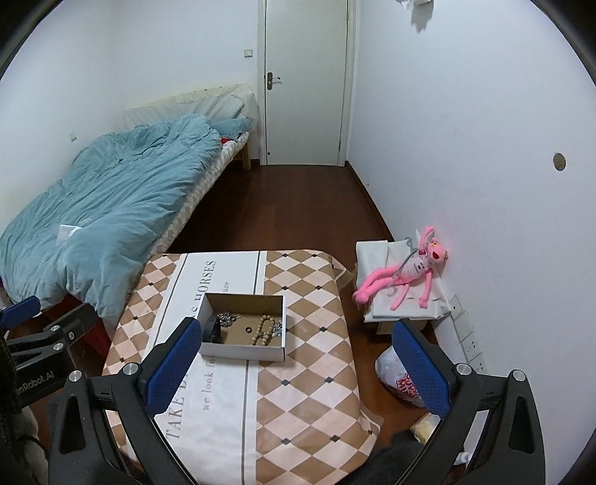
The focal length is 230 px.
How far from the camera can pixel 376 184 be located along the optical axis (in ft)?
5.184

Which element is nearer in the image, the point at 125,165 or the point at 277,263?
the point at 277,263

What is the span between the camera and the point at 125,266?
50.3cm

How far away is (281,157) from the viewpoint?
2.334 m

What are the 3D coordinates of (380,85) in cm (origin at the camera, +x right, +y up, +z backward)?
(58.9, 116.8, -120.7)

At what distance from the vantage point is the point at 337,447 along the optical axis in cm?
27.9

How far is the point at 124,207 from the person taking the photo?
61.8cm

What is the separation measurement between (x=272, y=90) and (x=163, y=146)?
1.193m

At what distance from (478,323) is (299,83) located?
2302 millimetres

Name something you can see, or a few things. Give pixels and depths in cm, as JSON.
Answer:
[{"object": "printed plastic bag", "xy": [400, 379], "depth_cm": 63.9}]

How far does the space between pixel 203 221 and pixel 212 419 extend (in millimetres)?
1442

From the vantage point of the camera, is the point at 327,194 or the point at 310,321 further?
the point at 327,194

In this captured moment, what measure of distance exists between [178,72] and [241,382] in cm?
261.4

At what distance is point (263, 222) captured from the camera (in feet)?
5.091

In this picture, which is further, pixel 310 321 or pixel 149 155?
pixel 149 155

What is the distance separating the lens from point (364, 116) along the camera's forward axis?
64.36 inches

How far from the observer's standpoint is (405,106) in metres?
0.960

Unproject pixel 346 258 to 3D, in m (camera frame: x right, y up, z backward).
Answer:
(0.289, -0.029, -1.304)
